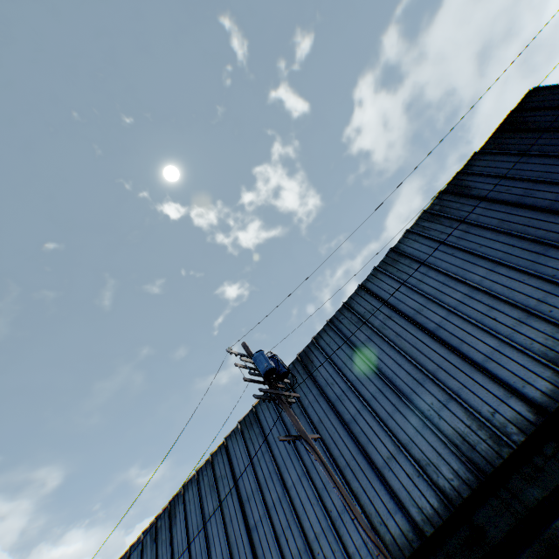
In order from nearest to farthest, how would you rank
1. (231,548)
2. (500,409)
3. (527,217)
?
(500,409) < (527,217) < (231,548)

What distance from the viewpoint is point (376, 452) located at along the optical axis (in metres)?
11.8

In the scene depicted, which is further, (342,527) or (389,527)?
(342,527)

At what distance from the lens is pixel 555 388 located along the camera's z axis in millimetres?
9211

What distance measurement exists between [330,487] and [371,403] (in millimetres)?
4029

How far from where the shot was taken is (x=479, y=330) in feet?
37.7

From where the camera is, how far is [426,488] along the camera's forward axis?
10094 mm

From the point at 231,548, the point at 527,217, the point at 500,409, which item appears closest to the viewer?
the point at 500,409

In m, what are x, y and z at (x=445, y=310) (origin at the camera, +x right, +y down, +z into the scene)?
(7.58, 1.42, 12.80)

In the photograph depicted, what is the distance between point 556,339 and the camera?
9781 millimetres

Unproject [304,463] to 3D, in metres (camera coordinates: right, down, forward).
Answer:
(1.21, 8.95, 13.60)

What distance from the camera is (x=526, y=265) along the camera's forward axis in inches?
454

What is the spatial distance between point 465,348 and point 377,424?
16.2 ft

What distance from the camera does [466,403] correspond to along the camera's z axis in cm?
1056

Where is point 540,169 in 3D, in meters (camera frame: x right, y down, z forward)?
(12.24, -5.15, 13.12)

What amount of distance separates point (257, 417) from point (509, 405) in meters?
12.5

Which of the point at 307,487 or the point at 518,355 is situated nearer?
the point at 518,355

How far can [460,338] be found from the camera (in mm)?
11797

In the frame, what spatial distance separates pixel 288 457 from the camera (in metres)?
14.3

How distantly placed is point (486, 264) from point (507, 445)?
23.8ft

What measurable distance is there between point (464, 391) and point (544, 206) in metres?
8.84

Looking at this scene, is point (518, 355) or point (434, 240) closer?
point (518, 355)

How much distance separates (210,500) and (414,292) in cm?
1643
